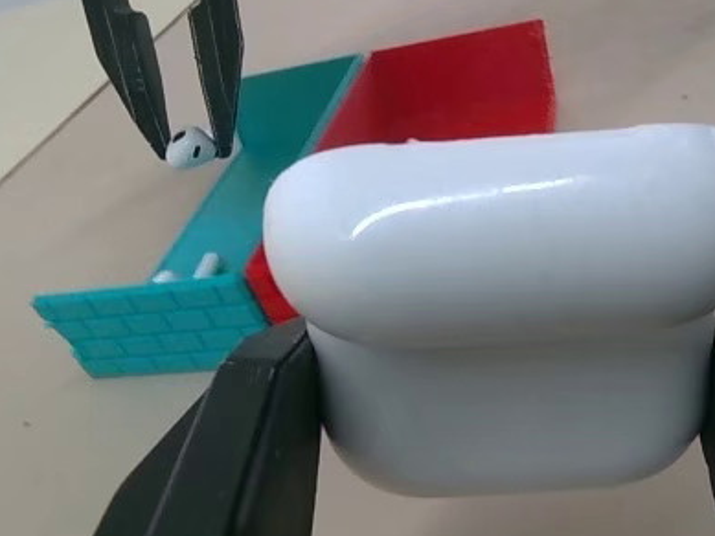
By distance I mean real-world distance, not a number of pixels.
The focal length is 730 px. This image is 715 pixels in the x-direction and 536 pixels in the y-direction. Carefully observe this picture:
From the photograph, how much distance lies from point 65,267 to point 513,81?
0.633ft

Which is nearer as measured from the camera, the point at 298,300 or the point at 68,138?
the point at 298,300

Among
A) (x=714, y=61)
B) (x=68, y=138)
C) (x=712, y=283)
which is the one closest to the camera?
(x=712, y=283)

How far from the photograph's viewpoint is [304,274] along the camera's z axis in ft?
0.250

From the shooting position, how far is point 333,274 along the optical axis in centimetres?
7.5

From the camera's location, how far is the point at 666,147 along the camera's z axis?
0.072 m

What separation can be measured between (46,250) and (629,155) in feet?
0.969

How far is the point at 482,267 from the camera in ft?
0.236

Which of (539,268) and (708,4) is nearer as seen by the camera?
(539,268)

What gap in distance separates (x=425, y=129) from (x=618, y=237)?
0.230m

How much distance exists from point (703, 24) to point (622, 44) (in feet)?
0.112

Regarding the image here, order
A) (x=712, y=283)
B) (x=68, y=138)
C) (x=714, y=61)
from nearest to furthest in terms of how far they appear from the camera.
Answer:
1. (x=712, y=283)
2. (x=714, y=61)
3. (x=68, y=138)

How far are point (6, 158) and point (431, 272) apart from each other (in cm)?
42.4

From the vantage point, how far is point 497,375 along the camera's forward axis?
0.084 metres

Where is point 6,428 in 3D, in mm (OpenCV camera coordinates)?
(-106, 49, 228)

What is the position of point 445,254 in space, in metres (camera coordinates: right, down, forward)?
(0.009, -0.001, 0.072)

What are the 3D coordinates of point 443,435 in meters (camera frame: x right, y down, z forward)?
(0.011, 0.021, 0.088)

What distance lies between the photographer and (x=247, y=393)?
3.08 inches

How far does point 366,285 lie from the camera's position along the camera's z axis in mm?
74

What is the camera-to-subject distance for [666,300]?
0.070 metres

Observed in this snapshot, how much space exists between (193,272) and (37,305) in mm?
55

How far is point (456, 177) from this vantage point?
2.95 inches

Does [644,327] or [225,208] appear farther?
[225,208]
